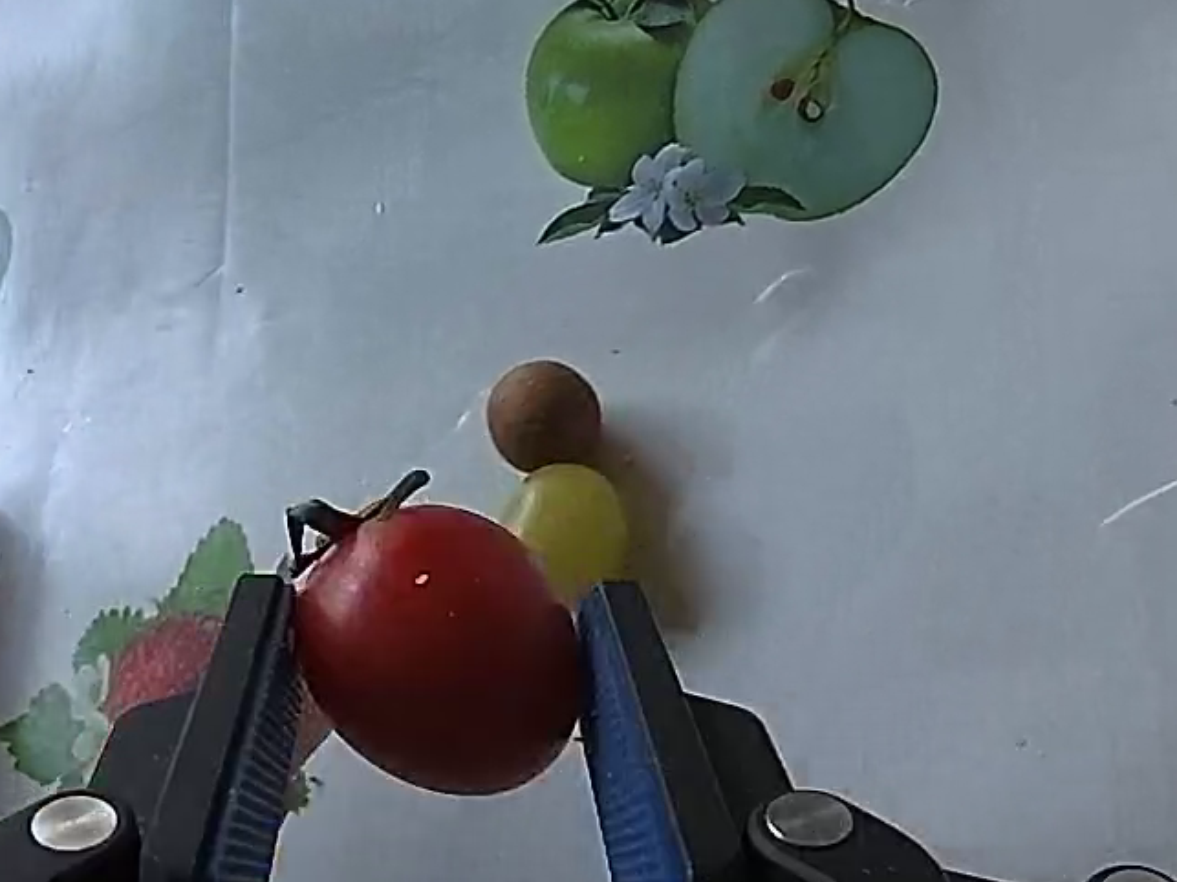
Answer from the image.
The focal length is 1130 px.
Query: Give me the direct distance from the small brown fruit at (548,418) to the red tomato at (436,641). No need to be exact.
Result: 0.10 metres
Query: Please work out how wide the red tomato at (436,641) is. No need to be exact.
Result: 0.03 metres
